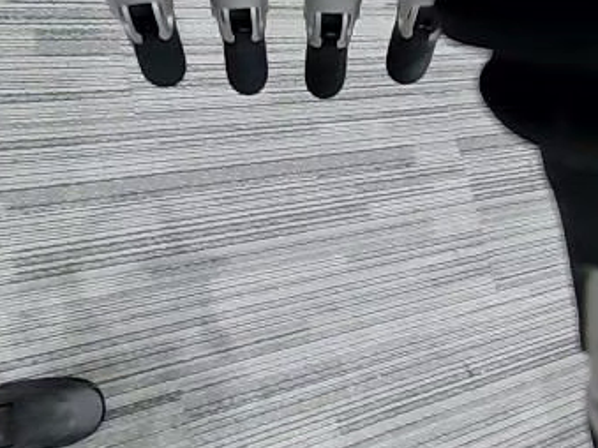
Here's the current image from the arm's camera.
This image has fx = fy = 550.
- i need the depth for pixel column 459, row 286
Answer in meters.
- roughly 0.773 meters
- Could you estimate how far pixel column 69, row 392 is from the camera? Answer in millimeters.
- roughly 563 millimeters
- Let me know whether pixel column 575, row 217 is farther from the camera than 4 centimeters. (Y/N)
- Y
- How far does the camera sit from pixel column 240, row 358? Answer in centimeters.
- roughly 65.0 centimeters
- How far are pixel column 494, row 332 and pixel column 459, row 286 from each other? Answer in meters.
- roughly 0.084 meters
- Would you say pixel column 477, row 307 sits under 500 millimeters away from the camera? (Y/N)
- N
